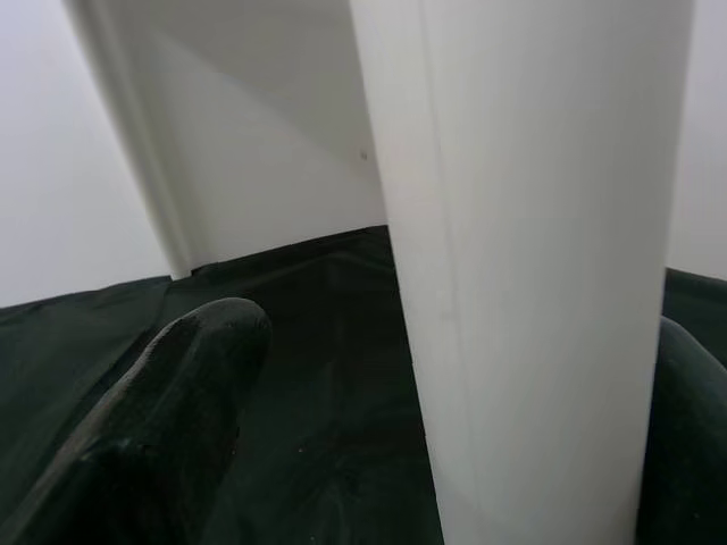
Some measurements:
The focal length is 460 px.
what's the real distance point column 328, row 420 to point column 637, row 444 Point column 328, row 420 and point column 637, row 444 sit about 19.2 cm from each other.
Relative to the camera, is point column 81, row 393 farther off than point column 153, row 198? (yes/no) no
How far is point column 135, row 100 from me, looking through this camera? From where the picture was taken, point column 135, row 100 is about 49.3 cm away.
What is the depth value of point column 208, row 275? Looking through the camera, point column 208, row 275 is about 52.4 cm away.
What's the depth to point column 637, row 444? The camera is separated from point column 637, row 444 by 6.1 cm.
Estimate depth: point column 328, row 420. In this image, the depth of point column 328, row 420 is roughly 23.7 cm.
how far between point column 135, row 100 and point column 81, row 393 Point column 135, row 100 and point column 81, row 393 are 32.6 cm apart.
